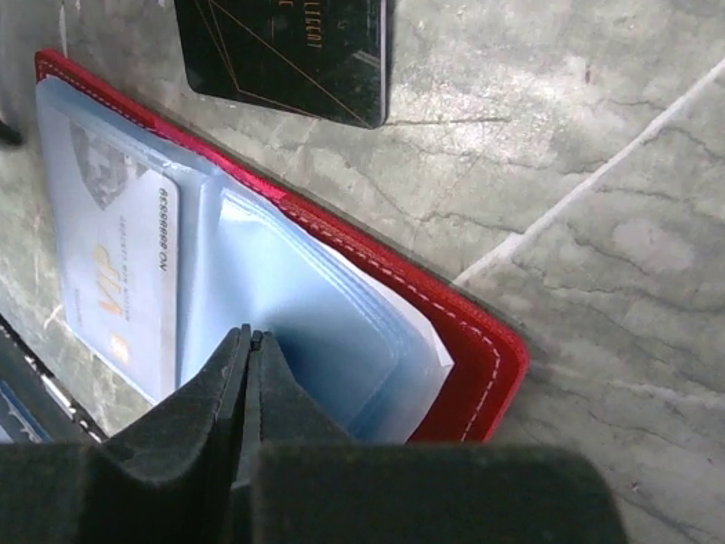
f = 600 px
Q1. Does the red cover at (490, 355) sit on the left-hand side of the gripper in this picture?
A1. No.

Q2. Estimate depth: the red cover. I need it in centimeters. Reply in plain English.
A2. The estimated depth of the red cover from the camera is 10.8 cm.

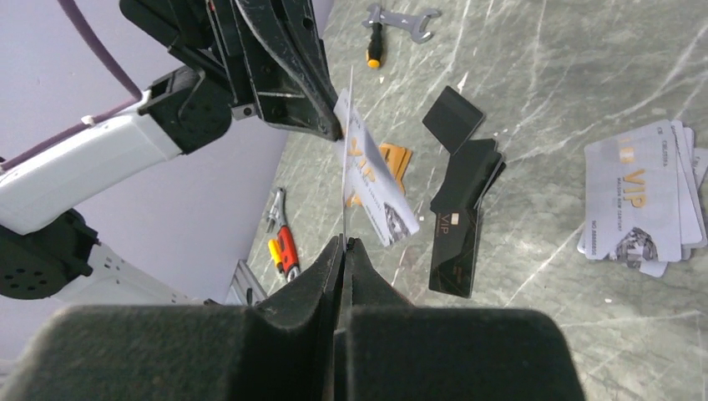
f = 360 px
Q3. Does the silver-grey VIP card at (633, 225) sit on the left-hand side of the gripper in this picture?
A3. No.

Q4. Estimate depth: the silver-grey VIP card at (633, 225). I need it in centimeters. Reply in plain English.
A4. The estimated depth of the silver-grey VIP card at (633, 225) from the camera is 24.2 cm.

